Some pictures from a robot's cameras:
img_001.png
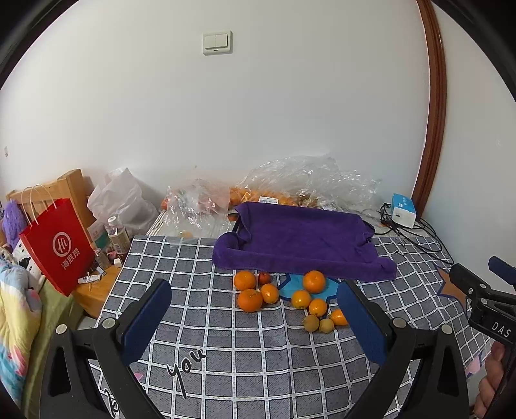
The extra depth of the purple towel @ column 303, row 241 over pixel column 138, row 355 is forty centimetres.
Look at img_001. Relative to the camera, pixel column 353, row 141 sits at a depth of fifty-six centimetres.
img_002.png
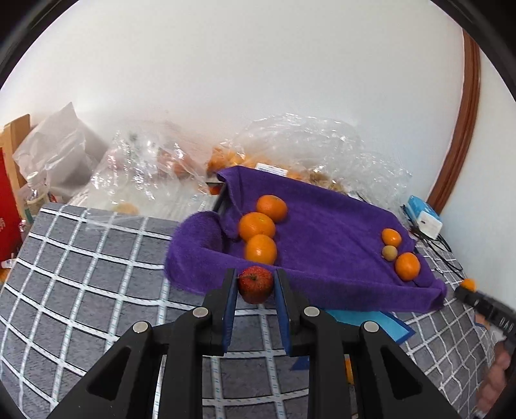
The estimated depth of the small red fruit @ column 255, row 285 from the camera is eleven centimetres.
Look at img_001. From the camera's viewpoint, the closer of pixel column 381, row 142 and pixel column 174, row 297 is pixel column 174, row 297.
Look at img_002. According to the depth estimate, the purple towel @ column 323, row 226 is twenty-nine centimetres from the camera.
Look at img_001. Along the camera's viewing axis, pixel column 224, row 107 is fifty-two centimetres out.
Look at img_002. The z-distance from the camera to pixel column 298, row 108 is thirty-eight centimetres.
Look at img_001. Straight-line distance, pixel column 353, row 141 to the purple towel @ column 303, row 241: forty centimetres.
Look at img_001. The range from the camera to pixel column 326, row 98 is forty-nine centimetres.
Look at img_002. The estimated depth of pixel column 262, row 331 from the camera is fifteen centimetres.
